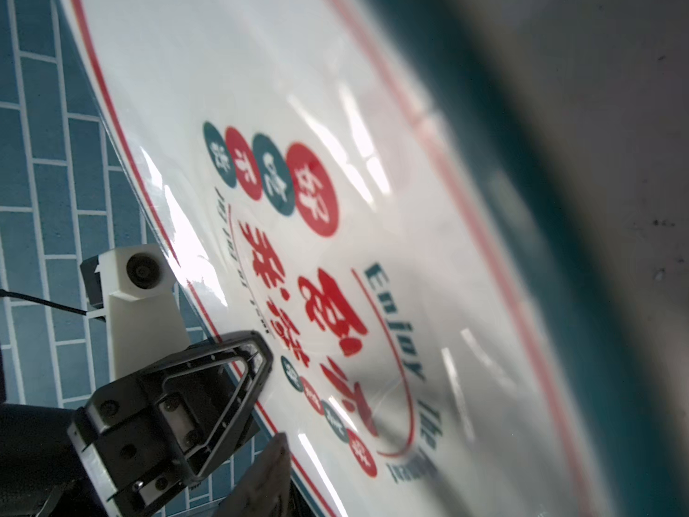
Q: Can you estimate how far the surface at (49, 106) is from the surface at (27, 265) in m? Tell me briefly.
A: About 0.215 m.
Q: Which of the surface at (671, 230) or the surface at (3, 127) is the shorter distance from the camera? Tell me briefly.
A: The surface at (671, 230) is nearer the lens.
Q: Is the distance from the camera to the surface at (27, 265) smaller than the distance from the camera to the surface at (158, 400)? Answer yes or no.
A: No
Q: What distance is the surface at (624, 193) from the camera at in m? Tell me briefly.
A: The depth is 0.129 m.
